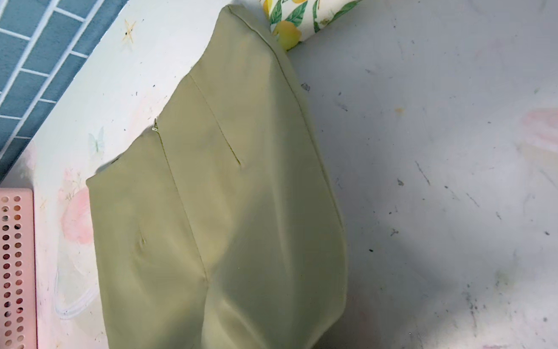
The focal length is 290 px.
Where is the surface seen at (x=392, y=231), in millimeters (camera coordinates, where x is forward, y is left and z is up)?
(196, -79, -37)

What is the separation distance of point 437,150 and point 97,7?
0.450 metres

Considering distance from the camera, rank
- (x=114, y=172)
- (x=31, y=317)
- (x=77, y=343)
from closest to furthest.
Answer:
(x=114, y=172)
(x=77, y=343)
(x=31, y=317)

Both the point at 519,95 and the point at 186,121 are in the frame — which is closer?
the point at 519,95

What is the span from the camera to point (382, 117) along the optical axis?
0.660 ft

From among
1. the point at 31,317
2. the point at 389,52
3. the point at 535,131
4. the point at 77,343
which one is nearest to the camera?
the point at 535,131

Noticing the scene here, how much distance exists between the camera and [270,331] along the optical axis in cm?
9.3

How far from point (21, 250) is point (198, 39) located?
476mm

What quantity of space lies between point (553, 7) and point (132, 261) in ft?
1.360

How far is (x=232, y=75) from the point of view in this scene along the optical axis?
0.827 feet

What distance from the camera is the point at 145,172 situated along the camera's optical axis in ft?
1.086

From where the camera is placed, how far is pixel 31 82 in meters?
0.463

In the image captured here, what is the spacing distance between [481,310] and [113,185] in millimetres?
388

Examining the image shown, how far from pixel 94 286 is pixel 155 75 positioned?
11.38 inches

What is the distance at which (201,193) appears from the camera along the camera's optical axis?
0.274 metres

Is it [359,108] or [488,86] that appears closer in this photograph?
[488,86]

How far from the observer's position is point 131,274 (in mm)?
343

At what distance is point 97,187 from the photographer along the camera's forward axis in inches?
15.01

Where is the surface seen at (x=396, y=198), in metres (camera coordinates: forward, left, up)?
(0.195, -0.081, -0.016)

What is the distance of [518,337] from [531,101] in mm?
126

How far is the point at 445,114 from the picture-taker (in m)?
0.180

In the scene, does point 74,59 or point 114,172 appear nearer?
point 114,172

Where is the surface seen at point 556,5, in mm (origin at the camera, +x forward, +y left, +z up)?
(154, -150, 86)
